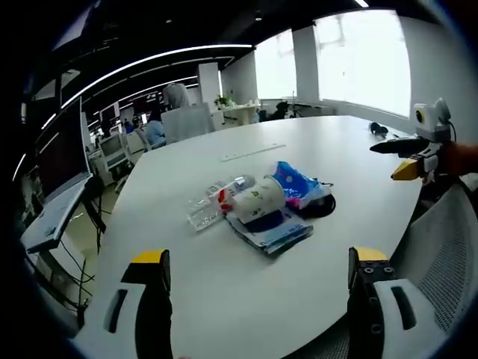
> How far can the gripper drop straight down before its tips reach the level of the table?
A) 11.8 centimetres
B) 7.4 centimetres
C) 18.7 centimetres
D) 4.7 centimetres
A)
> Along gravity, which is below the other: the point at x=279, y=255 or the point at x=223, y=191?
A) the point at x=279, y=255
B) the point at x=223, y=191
A)
